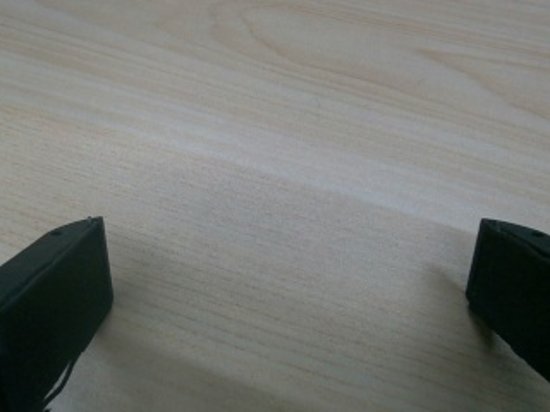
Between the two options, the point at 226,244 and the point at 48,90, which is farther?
the point at 48,90

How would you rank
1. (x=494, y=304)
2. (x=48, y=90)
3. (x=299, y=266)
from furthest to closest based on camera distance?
1. (x=48, y=90)
2. (x=299, y=266)
3. (x=494, y=304)

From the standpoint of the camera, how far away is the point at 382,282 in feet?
0.34

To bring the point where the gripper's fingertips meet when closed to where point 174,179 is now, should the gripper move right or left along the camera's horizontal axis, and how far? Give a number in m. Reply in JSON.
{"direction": "left", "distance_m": 0.034}

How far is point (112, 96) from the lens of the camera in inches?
5.08

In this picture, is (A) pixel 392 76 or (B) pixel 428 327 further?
(A) pixel 392 76

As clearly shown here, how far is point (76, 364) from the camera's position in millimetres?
90

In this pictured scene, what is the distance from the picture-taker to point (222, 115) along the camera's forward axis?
0.13 meters

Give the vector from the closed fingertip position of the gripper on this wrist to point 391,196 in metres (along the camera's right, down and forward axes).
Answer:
(0.033, -0.011, 0.004)

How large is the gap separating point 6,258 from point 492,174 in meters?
0.15

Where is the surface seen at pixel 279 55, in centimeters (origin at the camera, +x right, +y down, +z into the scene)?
(0.1, -5.7, 14.2)

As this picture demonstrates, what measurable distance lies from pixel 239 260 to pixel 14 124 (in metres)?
0.09

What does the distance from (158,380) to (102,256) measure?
3.5 centimetres

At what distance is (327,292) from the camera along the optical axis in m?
0.10

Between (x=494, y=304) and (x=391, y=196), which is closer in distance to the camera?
(x=494, y=304)

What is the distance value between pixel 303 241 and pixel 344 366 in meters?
0.04

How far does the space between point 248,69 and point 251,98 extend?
1.4 centimetres

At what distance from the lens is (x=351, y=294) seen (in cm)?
10.2

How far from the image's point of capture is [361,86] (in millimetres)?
137

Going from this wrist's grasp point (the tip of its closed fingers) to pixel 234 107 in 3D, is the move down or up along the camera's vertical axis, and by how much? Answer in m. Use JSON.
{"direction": "up", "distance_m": 0.043}

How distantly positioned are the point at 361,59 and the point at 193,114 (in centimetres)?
6.8

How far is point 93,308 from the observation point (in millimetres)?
75

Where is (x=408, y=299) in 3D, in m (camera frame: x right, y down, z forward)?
(0.036, 0.025, 0.103)

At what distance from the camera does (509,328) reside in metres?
0.08

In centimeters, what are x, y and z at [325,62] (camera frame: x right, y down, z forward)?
(1.9, -5.4, 14.1)

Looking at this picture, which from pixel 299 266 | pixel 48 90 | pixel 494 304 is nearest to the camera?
pixel 494 304

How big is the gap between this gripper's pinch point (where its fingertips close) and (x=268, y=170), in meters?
0.02
